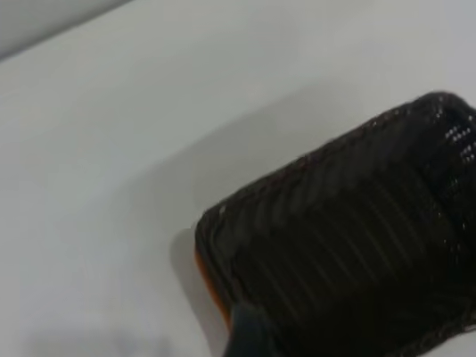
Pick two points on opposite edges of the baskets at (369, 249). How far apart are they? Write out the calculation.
True size ≈ 21.5 cm
Endpoints: (316, 149), (424, 352)
Size in the image = √((424 - 316)² + (352 - 149)²) = 230 px
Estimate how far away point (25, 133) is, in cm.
61.6
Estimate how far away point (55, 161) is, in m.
0.61
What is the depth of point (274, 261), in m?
0.56
